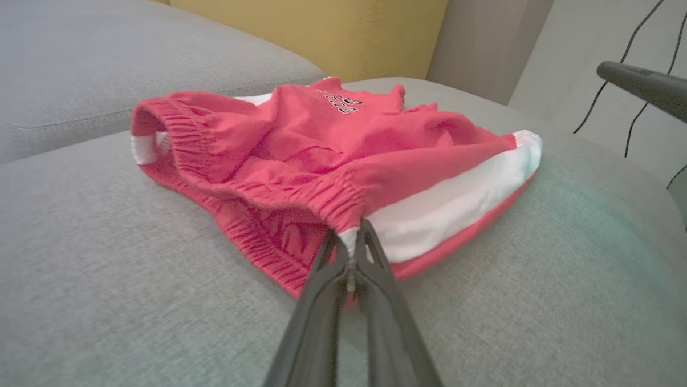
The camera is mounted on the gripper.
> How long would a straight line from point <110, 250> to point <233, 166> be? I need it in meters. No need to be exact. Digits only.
0.08
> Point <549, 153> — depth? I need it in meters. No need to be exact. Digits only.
0.34
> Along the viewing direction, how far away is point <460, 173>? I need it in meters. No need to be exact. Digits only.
0.20
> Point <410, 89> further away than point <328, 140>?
Yes
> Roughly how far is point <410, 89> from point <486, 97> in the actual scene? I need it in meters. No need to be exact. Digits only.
0.37
